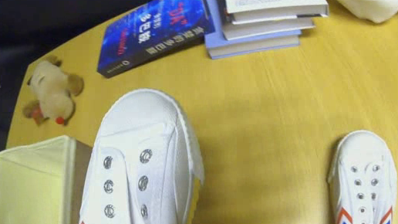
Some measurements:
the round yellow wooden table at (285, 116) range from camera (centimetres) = 35
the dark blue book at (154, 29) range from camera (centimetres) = 47
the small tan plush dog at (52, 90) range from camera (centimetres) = 51
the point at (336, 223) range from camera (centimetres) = 24
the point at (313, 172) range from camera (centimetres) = 30
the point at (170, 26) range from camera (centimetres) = 45
